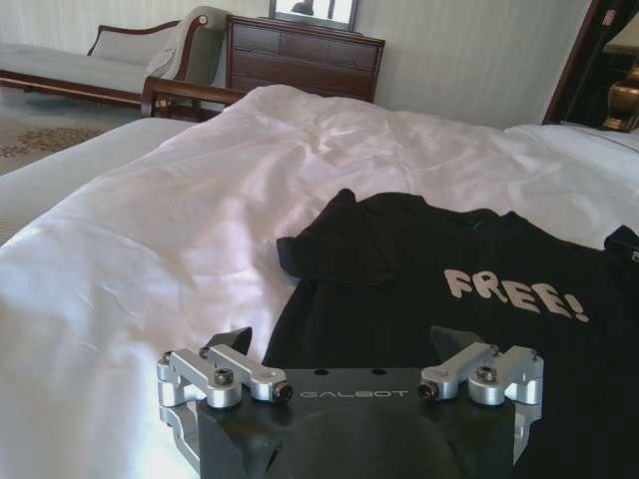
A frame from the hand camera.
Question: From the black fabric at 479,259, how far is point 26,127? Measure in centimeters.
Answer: 321.9 cm.

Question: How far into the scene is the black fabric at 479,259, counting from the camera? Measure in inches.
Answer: 20.2 in.

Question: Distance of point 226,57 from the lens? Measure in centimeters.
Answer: 295.2 cm.

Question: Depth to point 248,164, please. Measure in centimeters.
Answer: 70.3 cm.

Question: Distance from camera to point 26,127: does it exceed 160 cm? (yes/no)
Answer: Yes.

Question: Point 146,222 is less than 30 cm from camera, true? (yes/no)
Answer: No.

